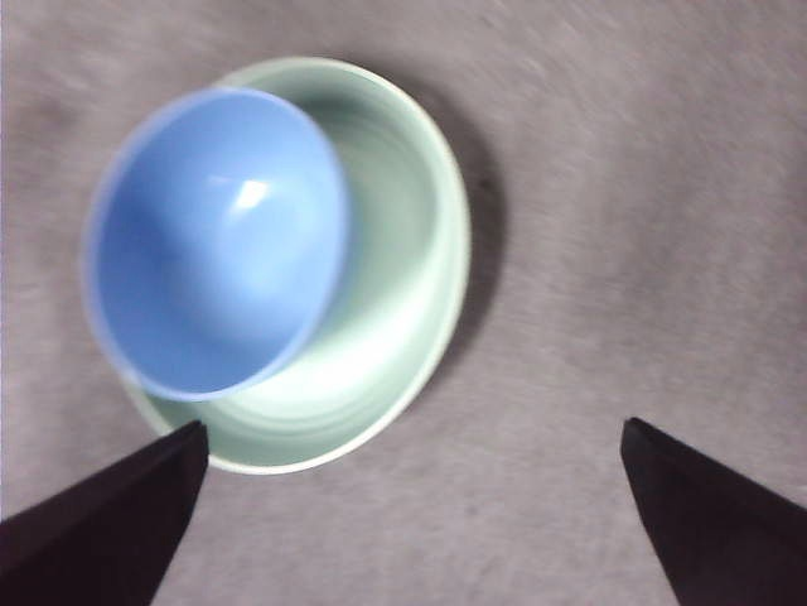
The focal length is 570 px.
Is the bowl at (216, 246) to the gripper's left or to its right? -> Left.
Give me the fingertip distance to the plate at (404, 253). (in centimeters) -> 16.7 cm.
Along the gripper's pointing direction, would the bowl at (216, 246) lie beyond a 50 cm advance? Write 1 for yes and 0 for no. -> 0
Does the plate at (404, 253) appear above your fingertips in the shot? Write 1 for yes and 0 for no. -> 1.
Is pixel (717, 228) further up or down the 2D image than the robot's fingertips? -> Up.
